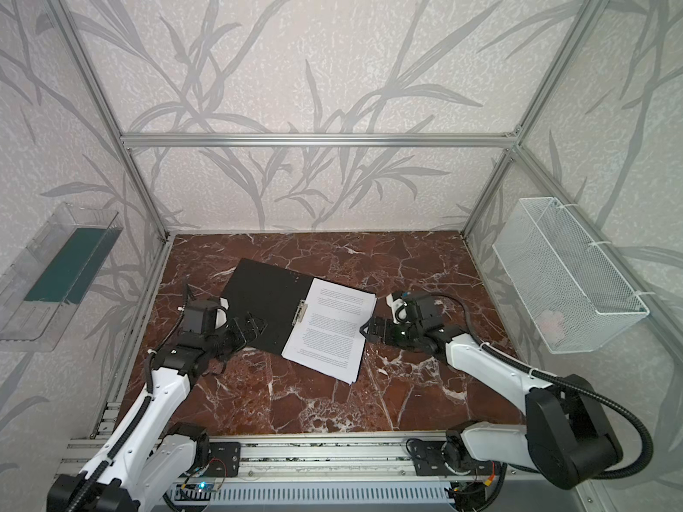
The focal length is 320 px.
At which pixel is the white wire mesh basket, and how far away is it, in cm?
(558, 292), 81.4 cm
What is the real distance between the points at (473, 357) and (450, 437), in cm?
23.2
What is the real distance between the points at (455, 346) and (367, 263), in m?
0.567
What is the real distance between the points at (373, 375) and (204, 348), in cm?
49.9
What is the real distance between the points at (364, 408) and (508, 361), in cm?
42.7
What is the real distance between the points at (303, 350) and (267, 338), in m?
0.112
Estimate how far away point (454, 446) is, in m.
0.662
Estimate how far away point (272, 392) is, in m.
0.858
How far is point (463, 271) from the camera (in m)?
1.131
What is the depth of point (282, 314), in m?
1.008
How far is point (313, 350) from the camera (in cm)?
92.1
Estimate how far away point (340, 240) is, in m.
1.216
